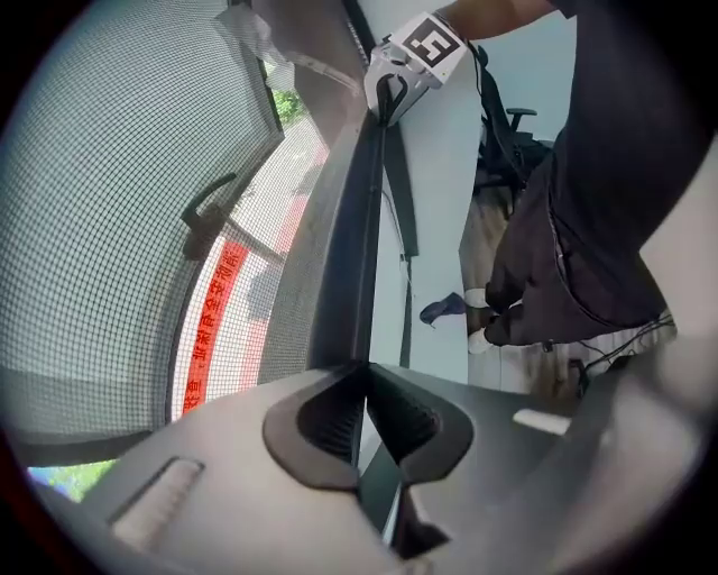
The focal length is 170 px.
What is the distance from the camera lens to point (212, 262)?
25.5 centimetres

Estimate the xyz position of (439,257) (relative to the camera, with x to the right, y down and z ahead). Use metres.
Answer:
(0.483, -0.167, 0.981)

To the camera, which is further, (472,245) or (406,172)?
(472,245)

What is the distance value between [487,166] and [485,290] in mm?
1065

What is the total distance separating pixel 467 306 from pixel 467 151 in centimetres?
78.7

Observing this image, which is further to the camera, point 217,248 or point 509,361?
point 509,361

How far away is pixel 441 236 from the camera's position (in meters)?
0.84

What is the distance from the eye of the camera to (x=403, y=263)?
102.8 cm

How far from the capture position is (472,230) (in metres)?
1.06

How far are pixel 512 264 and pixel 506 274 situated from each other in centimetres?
6.5

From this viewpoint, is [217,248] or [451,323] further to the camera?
[451,323]

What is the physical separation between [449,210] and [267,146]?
0.73 m

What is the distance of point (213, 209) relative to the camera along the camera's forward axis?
0.828ft

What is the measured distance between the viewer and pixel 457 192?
0.58 metres

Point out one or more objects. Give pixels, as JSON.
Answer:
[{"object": "bar", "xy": [350, 259]}]

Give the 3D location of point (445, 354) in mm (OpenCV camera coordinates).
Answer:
(435, 357, 777)

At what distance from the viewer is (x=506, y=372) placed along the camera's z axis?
67.8 centimetres

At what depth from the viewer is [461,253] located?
1021 millimetres
